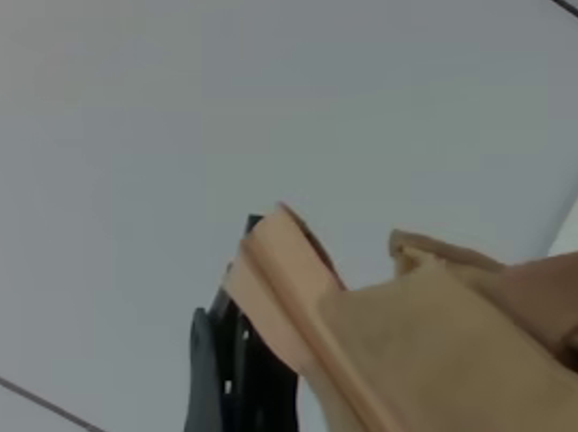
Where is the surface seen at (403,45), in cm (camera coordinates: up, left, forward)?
(11.3, -7.6, 86.1)

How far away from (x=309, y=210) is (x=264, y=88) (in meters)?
0.084

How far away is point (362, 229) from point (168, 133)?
0.141m

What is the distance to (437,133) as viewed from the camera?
34.01 inches

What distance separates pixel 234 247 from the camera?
2.729 ft

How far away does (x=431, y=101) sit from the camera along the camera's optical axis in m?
0.863

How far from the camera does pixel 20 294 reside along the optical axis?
0.803 metres

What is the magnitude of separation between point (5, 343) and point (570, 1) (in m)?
0.432

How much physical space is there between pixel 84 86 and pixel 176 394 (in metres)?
0.201

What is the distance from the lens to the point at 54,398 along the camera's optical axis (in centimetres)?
80.5

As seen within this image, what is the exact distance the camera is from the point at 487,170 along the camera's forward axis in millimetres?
870

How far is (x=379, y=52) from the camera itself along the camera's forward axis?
85.8 cm

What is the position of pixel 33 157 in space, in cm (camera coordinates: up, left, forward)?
(3.6, 15.7, 80.8)

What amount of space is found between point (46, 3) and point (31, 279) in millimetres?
170

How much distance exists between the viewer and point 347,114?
851 mm

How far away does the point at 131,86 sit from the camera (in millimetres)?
823

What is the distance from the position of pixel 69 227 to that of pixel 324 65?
0.195 meters

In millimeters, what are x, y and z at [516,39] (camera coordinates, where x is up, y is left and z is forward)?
(120, -155, 877)
